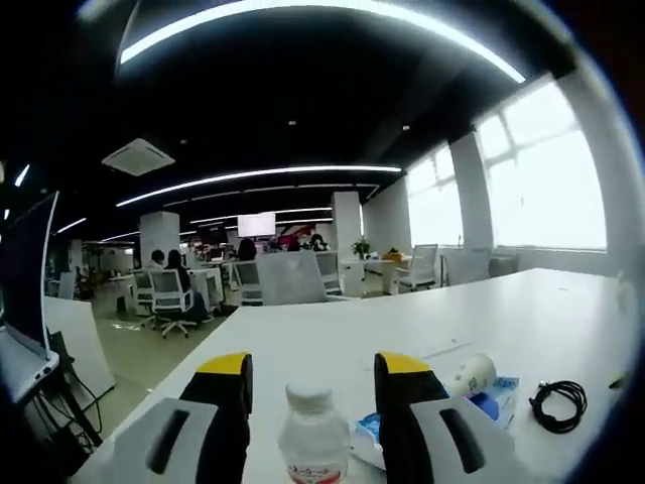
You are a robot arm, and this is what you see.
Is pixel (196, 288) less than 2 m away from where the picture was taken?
no
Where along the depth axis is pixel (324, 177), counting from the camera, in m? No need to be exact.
It's roughly 5.08 m from the lens.
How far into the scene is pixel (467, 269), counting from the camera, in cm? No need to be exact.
159 cm, roughly.
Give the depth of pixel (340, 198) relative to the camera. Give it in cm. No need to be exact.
Estimated at 531 cm.
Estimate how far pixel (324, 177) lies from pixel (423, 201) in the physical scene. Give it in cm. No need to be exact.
I get 247 cm.
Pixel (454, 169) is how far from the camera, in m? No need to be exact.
2.79 m or so.
